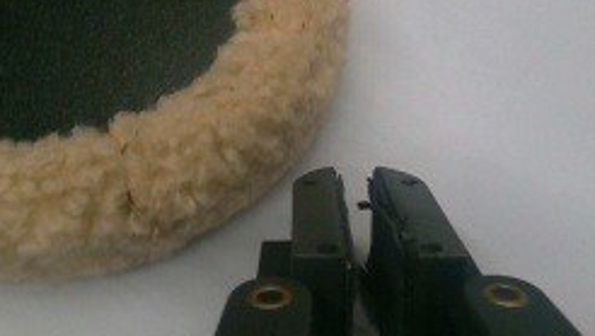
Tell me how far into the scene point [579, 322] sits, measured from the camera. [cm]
10.7
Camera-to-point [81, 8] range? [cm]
12.3
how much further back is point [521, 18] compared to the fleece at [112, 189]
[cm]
5.8
